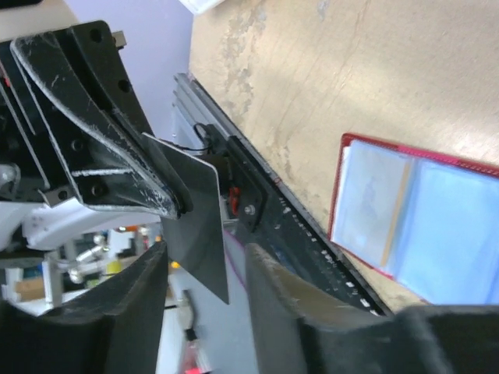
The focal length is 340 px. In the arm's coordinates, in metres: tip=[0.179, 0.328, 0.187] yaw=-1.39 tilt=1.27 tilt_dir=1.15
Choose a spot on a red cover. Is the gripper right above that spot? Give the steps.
Red cover: pixel (497, 173)
Spot straight below the gripper: (459, 212)
Error right in the picture ≈ 0.013 m
Error up in the picture ≈ 0.026 m
Picture right, in the arm's axes = (cos(yaw), sin(yaw)) = (cos(-1.39), sin(-1.39)) = (0.180, -0.984)
Picture up, in the arm's axes = (-sin(yaw), cos(yaw)) = (0.984, 0.180)
Move = error right × picture right + error up × picture up = 0.013 × (0.180, -0.984) + 0.026 × (0.984, 0.180) = (0.028, -0.008) m
New position = tip + move = (0.179, 0.328) + (0.028, -0.008) = (0.207, 0.320) m
Length of the move = √(0.028² + (-0.008)²) = 0.029 m
Lined up (within 0.02 m)? 0.029 ≥ 0.02, so no
